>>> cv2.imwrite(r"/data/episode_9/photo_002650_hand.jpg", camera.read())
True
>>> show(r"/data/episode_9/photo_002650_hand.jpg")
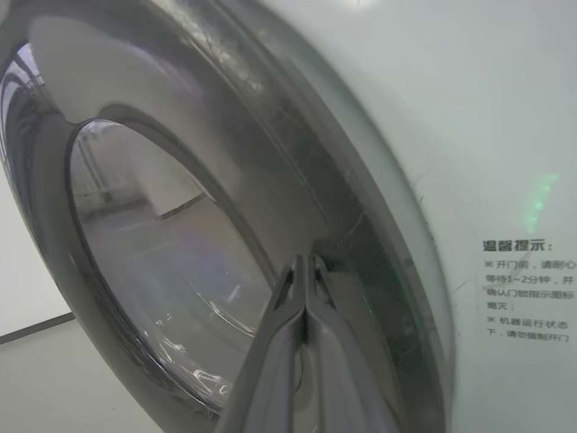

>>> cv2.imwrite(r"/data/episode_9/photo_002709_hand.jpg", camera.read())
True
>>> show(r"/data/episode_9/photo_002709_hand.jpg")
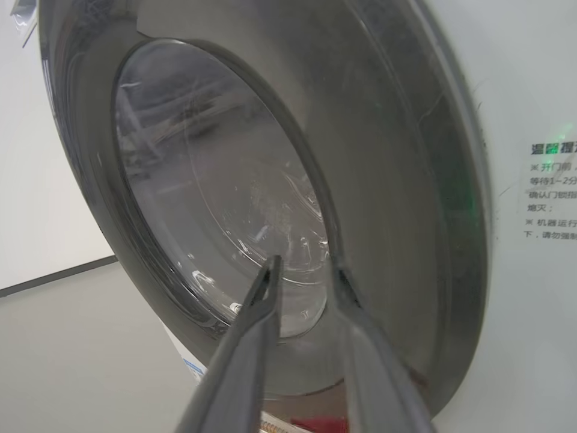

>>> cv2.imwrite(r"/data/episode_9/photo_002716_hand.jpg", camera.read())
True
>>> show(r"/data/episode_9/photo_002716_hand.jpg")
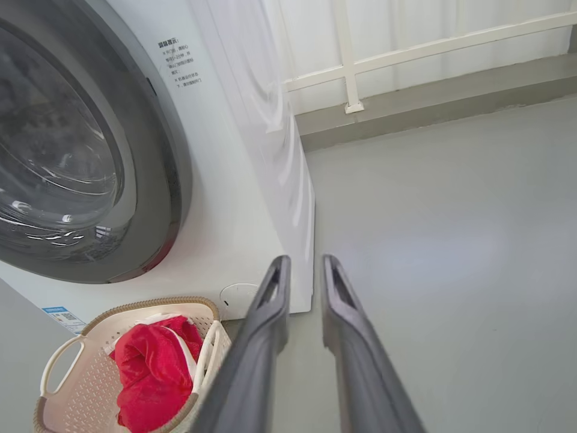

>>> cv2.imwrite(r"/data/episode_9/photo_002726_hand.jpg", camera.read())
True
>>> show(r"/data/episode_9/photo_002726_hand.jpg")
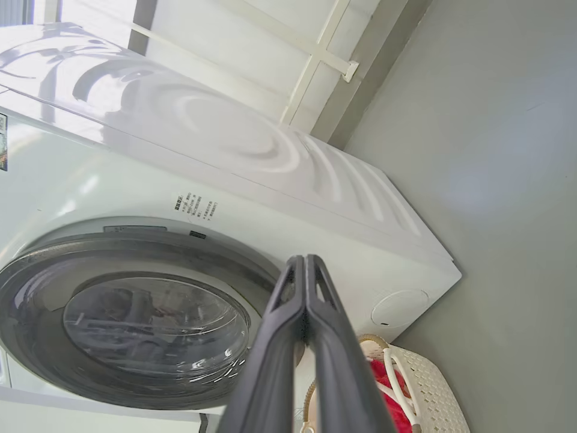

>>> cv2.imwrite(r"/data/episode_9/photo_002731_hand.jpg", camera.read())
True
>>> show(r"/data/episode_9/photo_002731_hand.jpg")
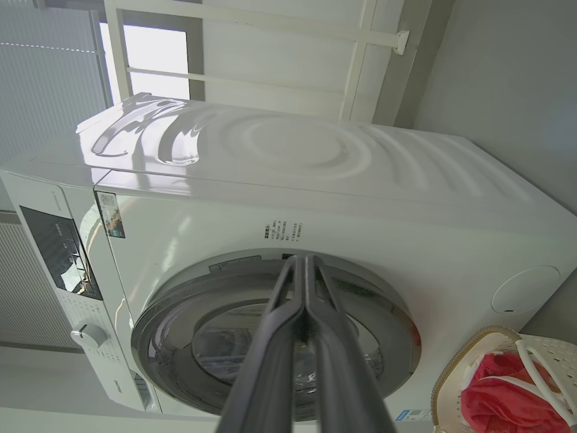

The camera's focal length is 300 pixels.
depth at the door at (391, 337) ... 421 mm
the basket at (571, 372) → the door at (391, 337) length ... 231 mm
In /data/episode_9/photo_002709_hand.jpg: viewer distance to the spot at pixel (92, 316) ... 1223 mm
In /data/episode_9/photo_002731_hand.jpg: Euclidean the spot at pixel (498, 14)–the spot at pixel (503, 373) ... 853 mm
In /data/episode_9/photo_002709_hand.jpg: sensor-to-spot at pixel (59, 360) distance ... 999 mm
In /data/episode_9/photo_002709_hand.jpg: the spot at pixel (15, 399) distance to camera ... 859 mm
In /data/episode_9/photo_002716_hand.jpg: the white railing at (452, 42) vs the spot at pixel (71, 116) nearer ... the spot at pixel (71, 116)
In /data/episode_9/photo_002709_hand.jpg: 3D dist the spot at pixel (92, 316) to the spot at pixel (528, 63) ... 1527 mm
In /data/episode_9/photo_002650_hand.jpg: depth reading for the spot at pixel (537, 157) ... 103 mm
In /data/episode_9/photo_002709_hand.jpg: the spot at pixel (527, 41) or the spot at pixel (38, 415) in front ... the spot at pixel (527, 41)
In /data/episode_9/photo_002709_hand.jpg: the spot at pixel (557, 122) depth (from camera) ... 122 mm
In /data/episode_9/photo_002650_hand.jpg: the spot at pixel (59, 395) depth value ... 964 mm
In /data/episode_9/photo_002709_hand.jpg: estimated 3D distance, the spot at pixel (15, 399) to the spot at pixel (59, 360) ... 162 mm
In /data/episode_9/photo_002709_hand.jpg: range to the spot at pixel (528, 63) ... 121 mm
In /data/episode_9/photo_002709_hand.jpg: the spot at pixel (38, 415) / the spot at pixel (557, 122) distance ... 1233 mm
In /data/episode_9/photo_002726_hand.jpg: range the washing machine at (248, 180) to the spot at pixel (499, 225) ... 461 mm
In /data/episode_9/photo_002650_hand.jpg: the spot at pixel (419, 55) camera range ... 113 mm
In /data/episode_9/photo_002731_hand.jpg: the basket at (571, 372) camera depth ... 345 mm
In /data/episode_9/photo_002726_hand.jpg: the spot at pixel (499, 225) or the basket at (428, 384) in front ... the basket at (428, 384)
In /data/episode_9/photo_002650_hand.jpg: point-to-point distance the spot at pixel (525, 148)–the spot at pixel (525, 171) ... 8 mm
